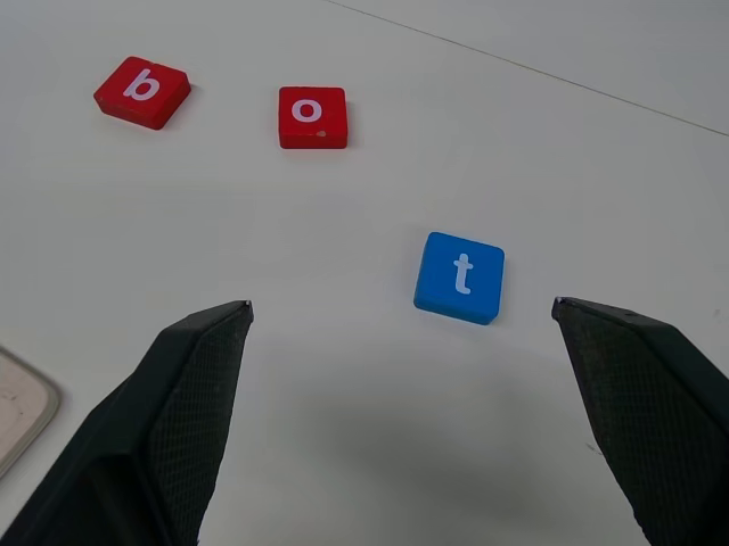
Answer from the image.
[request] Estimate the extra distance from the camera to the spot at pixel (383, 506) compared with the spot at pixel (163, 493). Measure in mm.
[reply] 57
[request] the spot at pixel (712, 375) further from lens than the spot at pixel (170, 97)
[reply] no
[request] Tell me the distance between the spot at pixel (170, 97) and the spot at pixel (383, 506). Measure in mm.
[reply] 188
